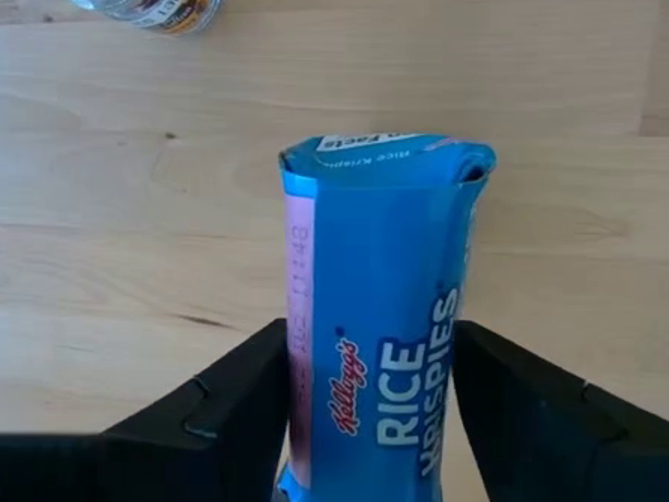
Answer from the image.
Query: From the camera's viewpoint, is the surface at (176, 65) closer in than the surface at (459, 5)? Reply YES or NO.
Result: NO
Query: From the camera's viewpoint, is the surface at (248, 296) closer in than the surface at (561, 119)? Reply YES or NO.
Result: NO
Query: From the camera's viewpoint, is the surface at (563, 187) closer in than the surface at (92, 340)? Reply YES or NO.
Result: YES
